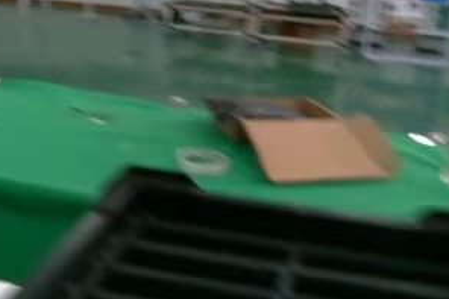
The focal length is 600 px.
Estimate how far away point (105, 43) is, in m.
6.099
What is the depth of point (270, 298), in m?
0.429
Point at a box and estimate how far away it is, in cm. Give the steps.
Location: (304, 144)
Edges: (237, 142), (387, 137)
Size in the image = √((387 − 237)² + (142 − 137)²) = 150 px
Real size ≈ 30.2 cm
Depth = focal length × real size / size in the image = 600 × 30.2 / 150 = 120.8 cm
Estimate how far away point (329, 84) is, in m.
5.257
